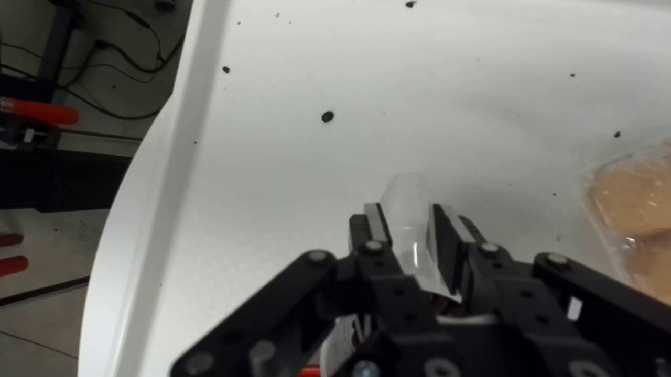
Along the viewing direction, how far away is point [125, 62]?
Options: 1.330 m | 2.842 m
1.330 m
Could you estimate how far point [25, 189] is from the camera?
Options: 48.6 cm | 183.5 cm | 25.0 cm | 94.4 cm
48.6 cm
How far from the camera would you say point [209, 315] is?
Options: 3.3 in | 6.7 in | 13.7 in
13.7 in
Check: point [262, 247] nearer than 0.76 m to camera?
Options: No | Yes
Yes
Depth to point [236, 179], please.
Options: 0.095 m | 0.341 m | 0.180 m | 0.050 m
0.341 m
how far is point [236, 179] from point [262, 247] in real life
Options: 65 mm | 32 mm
65 mm
